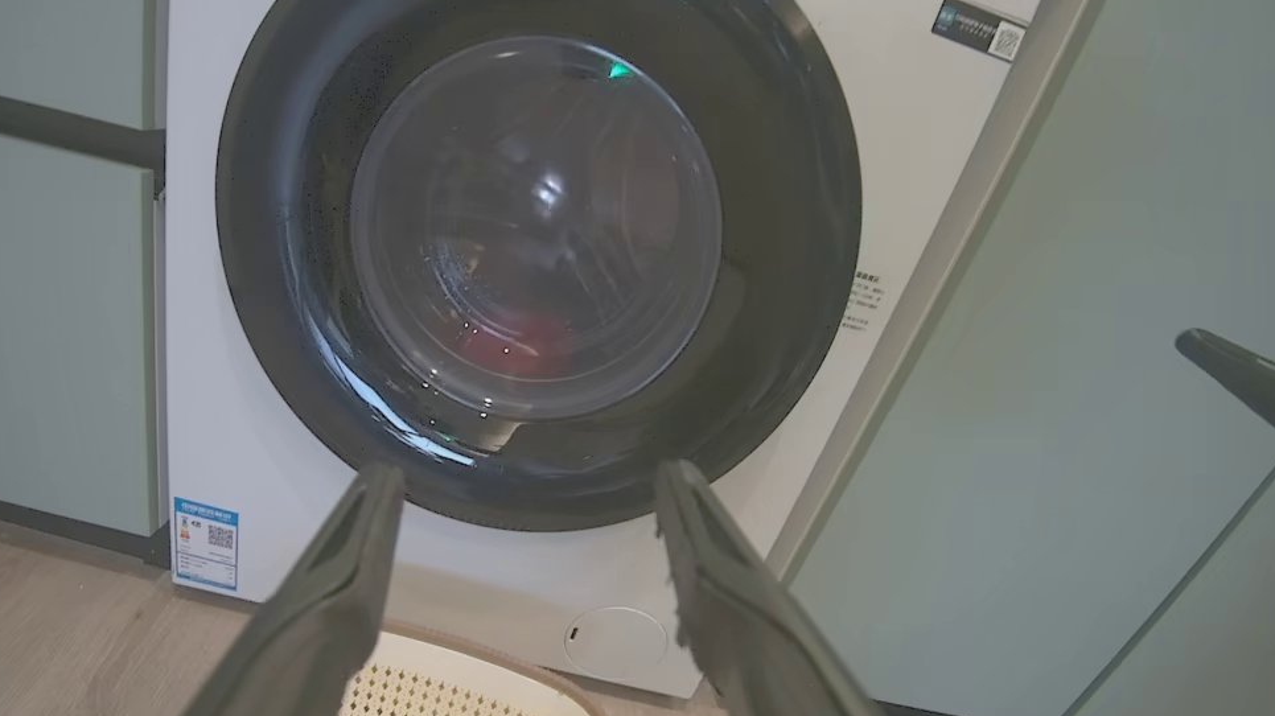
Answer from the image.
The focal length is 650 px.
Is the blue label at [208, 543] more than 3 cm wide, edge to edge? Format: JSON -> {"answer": true}
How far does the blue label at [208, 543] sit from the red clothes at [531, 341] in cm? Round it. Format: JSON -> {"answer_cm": 42}
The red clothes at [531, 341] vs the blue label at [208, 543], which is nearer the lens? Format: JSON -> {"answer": "red clothes"}
